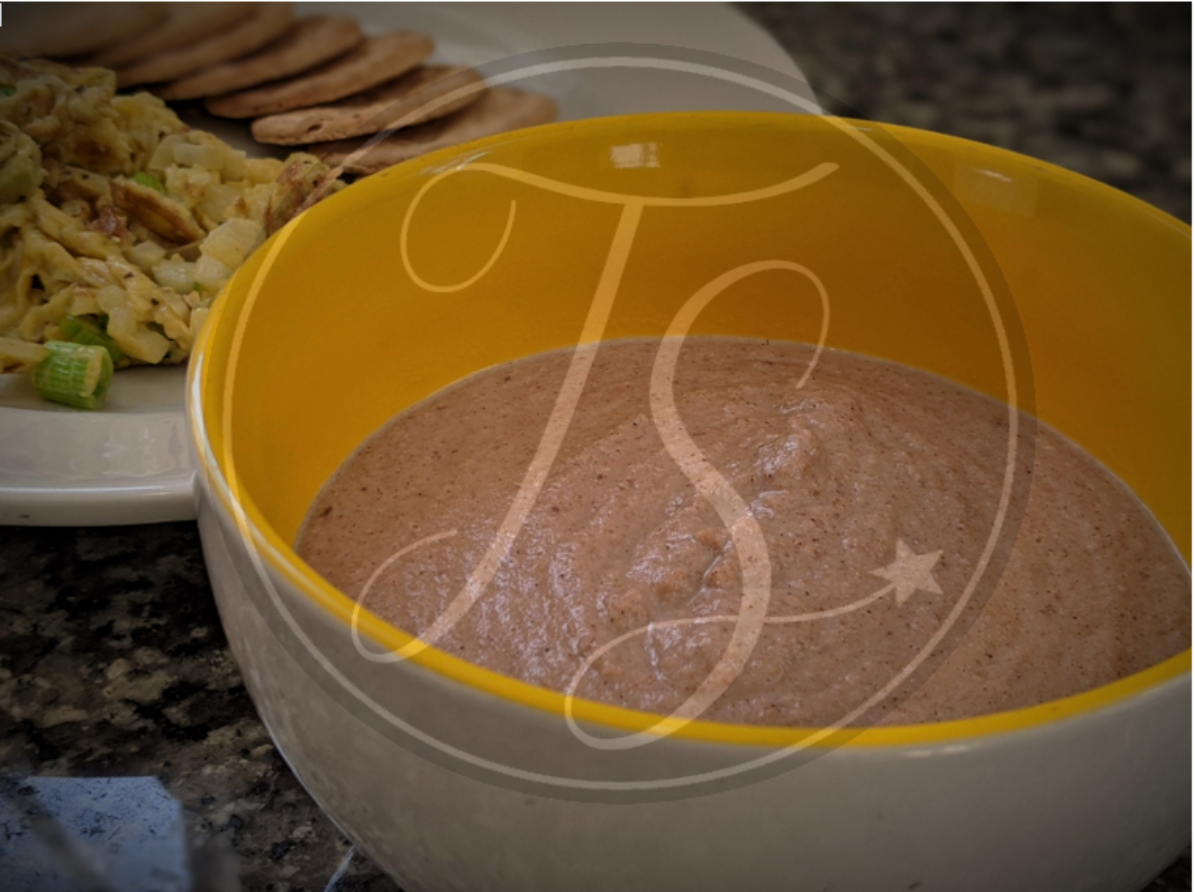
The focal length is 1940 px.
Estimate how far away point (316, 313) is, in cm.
29.0
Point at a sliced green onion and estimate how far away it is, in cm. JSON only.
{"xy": [74, 374], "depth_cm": 31.9}
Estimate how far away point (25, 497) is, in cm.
29.4
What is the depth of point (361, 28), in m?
0.433
